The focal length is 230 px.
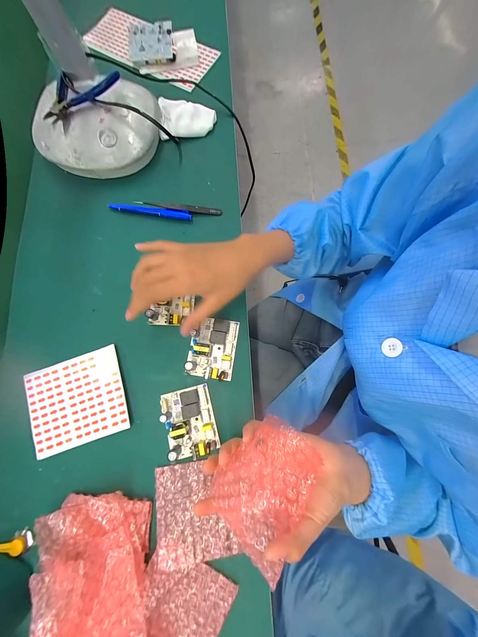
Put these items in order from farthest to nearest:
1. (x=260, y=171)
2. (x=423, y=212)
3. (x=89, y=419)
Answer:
1. (x=260, y=171)
2. (x=89, y=419)
3. (x=423, y=212)

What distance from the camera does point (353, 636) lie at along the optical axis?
0.383 m

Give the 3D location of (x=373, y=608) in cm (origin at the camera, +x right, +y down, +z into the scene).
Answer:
(23.8, 51.4, 40.3)

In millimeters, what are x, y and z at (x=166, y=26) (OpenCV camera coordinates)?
(-126, -508, 396)

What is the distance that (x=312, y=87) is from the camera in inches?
53.36

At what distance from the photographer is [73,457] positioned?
287 mm

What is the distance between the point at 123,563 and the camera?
239mm

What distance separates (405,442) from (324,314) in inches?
8.60

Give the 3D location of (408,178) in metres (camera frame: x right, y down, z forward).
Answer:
(0.180, -0.149, 0.242)

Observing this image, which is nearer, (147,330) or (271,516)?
(271,516)

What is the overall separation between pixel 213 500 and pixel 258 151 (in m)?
1.428

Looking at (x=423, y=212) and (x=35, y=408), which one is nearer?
(x=423, y=212)

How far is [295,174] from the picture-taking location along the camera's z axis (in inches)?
48.90

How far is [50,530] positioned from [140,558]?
105 millimetres

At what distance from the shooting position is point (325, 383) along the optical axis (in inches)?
15.04

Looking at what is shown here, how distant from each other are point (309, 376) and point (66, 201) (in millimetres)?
492

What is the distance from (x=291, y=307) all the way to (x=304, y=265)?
174 millimetres

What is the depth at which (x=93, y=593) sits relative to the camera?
0.224m

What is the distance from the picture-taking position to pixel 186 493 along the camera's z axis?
0.271m

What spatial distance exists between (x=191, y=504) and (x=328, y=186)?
1499mm

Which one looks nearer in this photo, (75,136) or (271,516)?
(271,516)

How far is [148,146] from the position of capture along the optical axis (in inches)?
14.11

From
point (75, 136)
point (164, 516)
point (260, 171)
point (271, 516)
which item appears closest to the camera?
point (271, 516)
